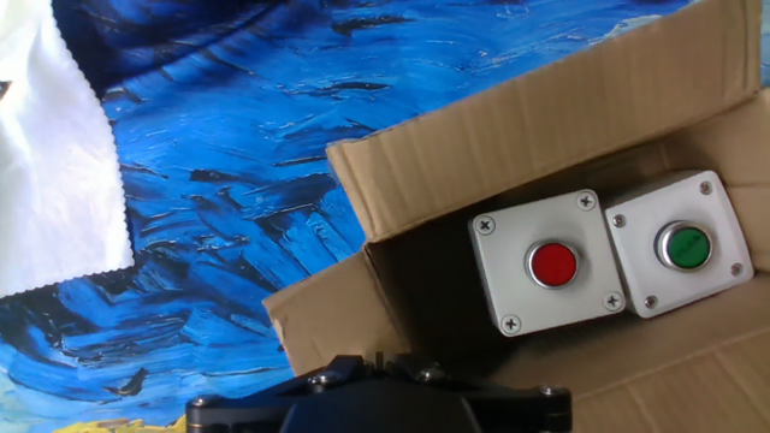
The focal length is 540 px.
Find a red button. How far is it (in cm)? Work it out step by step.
Location: (555, 260)
Opposite edges: (531, 264), (576, 264)
Span in the image = 576 - 531 = 45 px
Actual span: about 2.5 cm
Distance from the camera = focal length * actual span / span in the image = 540 * 2.5 / 45 = 30.0 cm
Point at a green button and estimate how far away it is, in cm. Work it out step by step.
Location: (688, 248)
Opposite edges: (667, 248), (710, 248)
Span in the image = 710 - 667 = 43 px
Actual span: about 2.4 cm
Distance from the camera = focal length * actual span / span in the image = 540 * 2.4 / 43 = 30.1 cm
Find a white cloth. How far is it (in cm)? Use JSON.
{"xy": [65, 242], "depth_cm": 43.7}
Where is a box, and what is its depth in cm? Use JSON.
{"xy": [647, 107], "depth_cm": 25.7}
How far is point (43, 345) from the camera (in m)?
0.437
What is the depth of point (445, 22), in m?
0.415
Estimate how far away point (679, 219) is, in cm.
32.1
